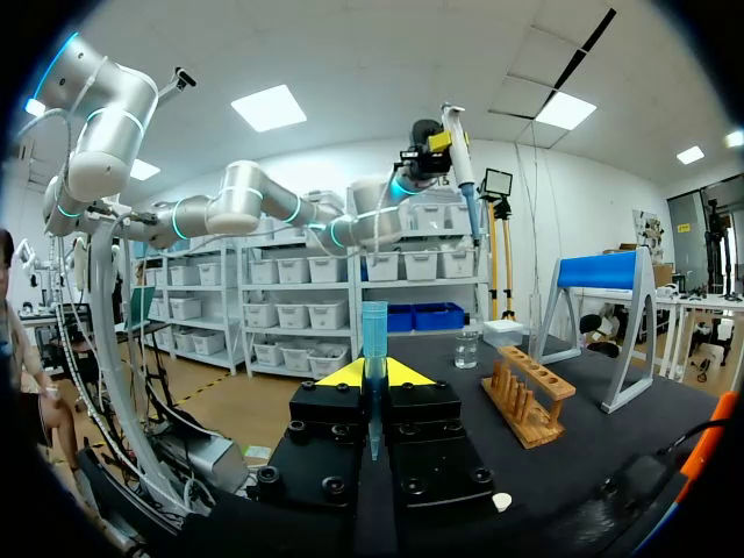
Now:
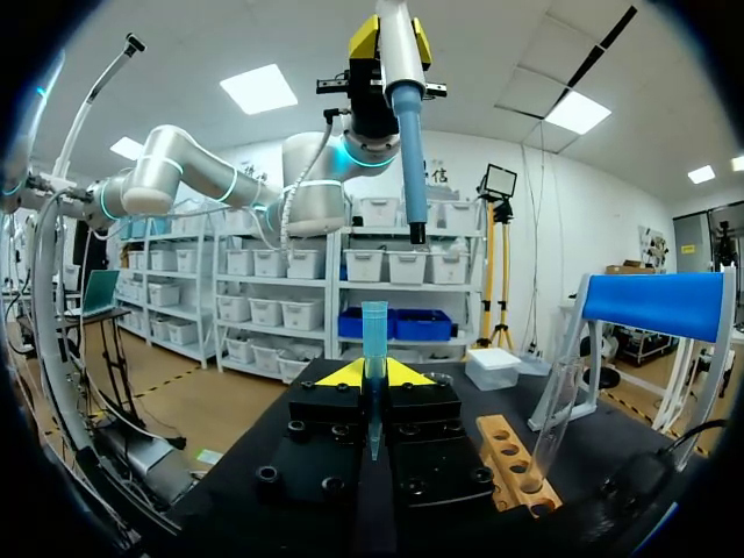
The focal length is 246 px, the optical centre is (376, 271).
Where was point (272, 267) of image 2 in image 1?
[296, 274]
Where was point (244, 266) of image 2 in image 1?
[269, 275]
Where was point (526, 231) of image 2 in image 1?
[524, 224]
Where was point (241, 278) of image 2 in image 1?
[265, 286]
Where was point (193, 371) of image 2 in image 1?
[223, 378]
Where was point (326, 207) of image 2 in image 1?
[391, 226]
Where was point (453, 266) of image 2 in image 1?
[462, 261]
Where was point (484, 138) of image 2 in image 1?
[480, 141]
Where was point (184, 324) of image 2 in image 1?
[209, 335]
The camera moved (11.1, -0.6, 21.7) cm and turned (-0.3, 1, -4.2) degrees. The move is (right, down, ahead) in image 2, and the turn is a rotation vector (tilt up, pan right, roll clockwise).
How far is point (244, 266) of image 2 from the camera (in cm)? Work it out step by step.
Match in image 1: (269, 275)
Lens distortion: too large to triangulate
Depth ≈ 197.2 cm
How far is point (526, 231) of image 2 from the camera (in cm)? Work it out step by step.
Match in image 1: (524, 224)
Lens distortion: too large to triangulate
Depth ≈ 226.1 cm
